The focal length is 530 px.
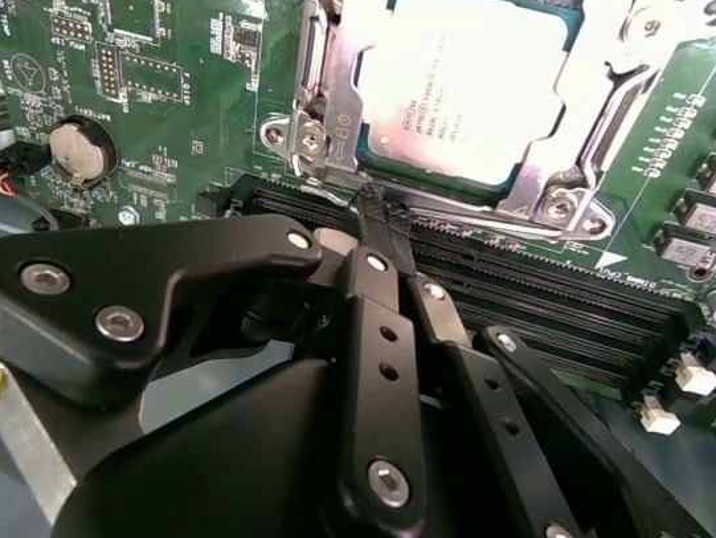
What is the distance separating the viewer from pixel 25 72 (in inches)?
6.34

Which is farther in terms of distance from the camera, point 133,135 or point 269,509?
point 133,135

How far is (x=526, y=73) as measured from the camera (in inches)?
4.79

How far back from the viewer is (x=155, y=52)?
14.7cm

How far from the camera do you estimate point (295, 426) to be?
7.4cm

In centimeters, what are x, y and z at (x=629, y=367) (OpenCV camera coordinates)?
(8.5, 3.1, 16.9)

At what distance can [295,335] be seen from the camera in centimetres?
11.2

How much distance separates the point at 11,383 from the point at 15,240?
0.068 feet

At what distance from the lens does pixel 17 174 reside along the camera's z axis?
0.554 ft

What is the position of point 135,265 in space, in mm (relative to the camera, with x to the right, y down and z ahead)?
(-35, -1, 80)

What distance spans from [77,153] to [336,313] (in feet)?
0.39

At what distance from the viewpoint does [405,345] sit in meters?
0.09

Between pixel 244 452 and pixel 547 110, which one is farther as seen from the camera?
pixel 547 110

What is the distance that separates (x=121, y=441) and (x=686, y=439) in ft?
0.60

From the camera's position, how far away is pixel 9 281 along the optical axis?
6.6 centimetres

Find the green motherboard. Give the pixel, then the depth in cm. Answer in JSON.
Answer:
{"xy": [164, 77], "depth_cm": 15.1}

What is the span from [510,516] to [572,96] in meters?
0.09
